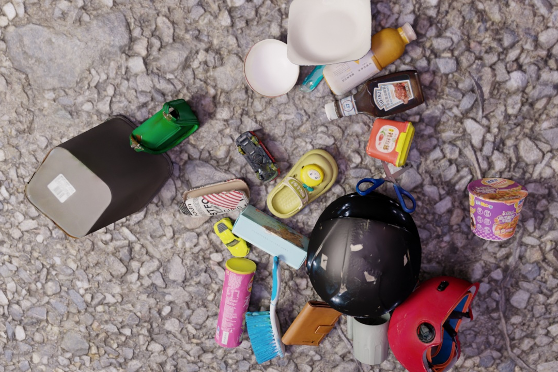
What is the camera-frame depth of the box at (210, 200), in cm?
108.0
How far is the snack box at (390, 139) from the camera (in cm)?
95.9
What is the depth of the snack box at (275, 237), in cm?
106.2
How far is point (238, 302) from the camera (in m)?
1.094
